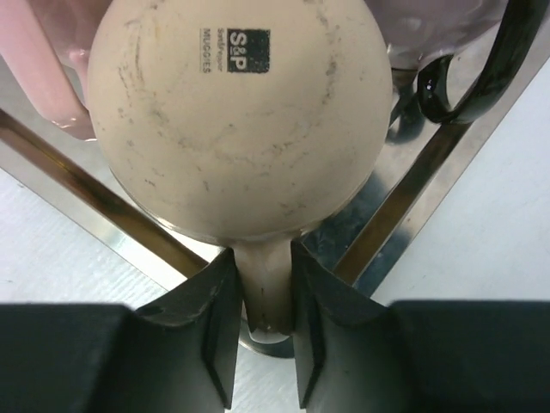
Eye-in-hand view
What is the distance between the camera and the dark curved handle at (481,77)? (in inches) 5.0
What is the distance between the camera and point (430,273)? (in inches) 7.1
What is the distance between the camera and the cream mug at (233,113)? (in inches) 3.6
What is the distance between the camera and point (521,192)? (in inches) 7.2
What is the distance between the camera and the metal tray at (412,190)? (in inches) 7.0
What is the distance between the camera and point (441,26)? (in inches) 4.7
